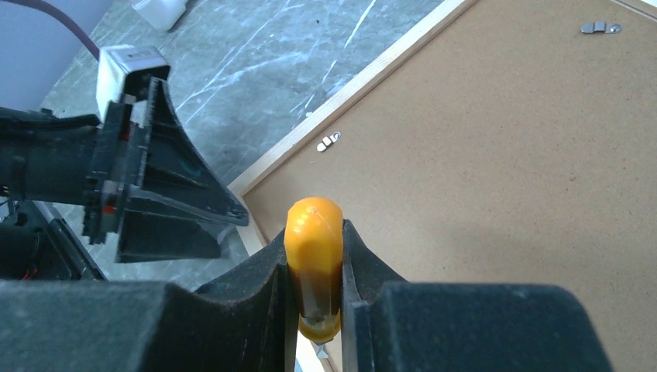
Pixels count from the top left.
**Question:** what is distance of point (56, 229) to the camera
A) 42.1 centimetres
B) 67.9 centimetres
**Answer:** A

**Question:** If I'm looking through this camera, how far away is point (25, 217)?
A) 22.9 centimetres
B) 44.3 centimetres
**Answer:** B

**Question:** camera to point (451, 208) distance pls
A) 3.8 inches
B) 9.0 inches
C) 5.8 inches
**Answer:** B

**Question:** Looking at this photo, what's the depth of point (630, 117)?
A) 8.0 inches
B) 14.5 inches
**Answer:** A

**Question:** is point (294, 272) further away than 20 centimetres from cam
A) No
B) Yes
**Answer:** A

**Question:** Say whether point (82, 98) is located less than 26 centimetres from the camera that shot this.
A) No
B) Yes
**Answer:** A

